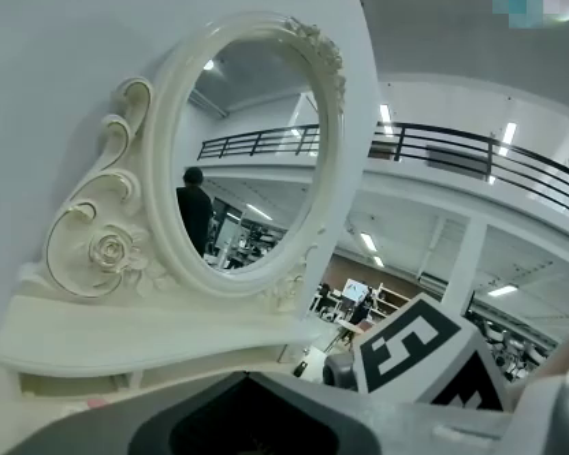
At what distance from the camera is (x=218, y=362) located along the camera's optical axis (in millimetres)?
363

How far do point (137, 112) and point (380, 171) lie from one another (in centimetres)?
298.8

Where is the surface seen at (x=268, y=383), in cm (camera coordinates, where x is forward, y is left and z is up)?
(7.9, 0.5, -7.2)

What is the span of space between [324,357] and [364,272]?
4500 millimetres

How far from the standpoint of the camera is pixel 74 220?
181mm

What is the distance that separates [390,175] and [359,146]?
7.086 ft

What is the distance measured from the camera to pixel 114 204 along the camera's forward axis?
225 millimetres

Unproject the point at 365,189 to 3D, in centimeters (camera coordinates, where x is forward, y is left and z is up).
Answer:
(287.7, -111.2, 53.9)

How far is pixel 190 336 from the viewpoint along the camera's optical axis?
273 mm

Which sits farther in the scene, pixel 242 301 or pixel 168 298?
pixel 242 301

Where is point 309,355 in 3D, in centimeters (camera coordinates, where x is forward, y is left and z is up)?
(61.7, -10.0, -42.5)

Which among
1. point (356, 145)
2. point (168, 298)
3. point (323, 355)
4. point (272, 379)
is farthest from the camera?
point (356, 145)

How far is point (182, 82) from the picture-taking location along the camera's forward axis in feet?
0.833

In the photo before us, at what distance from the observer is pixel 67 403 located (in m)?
0.100

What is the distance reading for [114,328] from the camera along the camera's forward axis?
191 mm

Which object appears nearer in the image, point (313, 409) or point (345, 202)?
point (313, 409)

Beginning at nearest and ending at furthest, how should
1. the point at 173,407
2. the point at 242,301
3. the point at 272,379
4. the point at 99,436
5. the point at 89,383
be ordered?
the point at 99,436, the point at 173,407, the point at 272,379, the point at 89,383, the point at 242,301

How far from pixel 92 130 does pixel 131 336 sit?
295mm

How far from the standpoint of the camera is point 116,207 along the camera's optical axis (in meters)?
0.229

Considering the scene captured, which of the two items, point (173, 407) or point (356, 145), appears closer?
point (173, 407)

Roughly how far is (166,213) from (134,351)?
19.8cm

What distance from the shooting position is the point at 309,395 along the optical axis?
0.070m

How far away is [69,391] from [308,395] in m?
0.297
